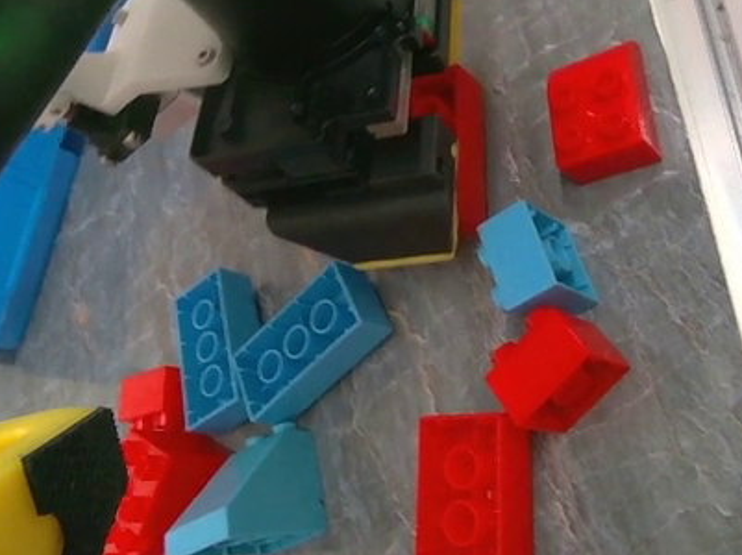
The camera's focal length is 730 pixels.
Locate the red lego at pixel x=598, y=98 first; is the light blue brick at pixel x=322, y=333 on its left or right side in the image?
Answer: Left.
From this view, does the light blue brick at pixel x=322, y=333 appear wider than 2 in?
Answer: No.
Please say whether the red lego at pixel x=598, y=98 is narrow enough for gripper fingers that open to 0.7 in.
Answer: No.
